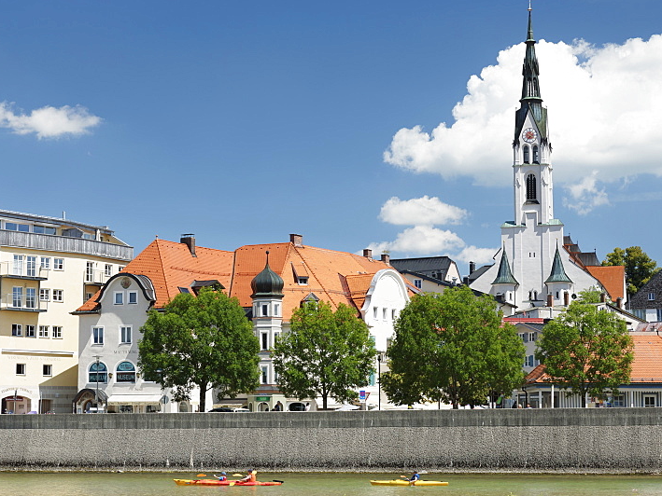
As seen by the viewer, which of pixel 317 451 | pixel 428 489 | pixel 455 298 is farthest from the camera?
pixel 455 298

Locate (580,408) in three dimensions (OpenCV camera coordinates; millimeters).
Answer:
(12255, 7919, 59190)

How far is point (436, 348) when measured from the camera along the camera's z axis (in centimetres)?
7450

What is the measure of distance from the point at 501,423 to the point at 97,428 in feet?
75.8

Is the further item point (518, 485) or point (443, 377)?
point (443, 377)

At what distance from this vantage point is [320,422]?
210ft

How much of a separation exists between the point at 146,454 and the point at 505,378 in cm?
2267

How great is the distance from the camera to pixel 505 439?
6051 cm

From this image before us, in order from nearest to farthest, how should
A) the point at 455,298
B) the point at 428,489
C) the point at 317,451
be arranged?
the point at 428,489 < the point at 317,451 < the point at 455,298

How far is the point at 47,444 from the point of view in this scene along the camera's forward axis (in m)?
69.0

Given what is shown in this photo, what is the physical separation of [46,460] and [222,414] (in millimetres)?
11196

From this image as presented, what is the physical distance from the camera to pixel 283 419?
64843mm

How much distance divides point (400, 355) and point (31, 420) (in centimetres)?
2278

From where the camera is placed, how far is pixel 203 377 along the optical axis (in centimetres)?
7975

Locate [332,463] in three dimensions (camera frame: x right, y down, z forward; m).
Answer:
(0.10, 11.40, 63.48)

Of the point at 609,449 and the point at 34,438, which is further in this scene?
the point at 34,438

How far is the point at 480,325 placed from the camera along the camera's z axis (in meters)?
75.4

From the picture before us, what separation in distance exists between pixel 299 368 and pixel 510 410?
21665 mm

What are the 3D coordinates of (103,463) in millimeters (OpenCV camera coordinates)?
(-12778, 12126, 67573)

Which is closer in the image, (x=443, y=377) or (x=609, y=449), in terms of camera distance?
(x=609, y=449)

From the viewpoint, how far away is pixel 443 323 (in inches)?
2959

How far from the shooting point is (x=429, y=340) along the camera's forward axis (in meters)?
74.6

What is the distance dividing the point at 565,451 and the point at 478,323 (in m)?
17.1
